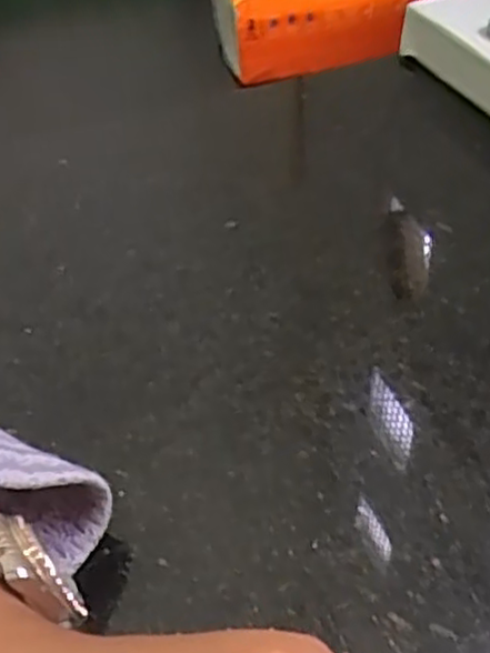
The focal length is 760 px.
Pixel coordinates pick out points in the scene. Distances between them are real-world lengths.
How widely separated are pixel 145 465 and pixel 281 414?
5.1 cm

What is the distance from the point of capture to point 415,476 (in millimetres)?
241

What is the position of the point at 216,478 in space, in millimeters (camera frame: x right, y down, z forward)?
(-9, 50, 246)

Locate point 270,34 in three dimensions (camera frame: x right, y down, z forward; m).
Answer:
(0.018, -0.200, 0.568)

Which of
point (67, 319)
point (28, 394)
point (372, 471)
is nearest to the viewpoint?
point (372, 471)

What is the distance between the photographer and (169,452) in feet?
0.838

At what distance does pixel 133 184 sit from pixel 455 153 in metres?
0.156

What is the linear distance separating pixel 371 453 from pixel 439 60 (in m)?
0.266

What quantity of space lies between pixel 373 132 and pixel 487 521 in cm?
23.6

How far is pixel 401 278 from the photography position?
1.023 ft

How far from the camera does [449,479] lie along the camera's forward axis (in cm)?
24.0

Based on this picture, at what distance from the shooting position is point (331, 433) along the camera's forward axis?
10.24 inches

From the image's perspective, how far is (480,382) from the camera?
0.266 metres

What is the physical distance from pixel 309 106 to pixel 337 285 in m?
0.146

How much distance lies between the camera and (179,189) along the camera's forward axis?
1.242 ft

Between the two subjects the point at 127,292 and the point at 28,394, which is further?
the point at 127,292

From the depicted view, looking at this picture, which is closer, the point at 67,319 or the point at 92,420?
the point at 92,420

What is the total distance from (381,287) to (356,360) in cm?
4.2

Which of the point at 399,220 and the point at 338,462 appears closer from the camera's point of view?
the point at 338,462

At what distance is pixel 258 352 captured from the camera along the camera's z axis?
29.1cm

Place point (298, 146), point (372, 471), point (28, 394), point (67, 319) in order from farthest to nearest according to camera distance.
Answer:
point (298, 146), point (67, 319), point (28, 394), point (372, 471)

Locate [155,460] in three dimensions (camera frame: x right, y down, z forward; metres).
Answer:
(-0.030, 0.045, 0.253)

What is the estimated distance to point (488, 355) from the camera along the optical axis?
0.899 ft
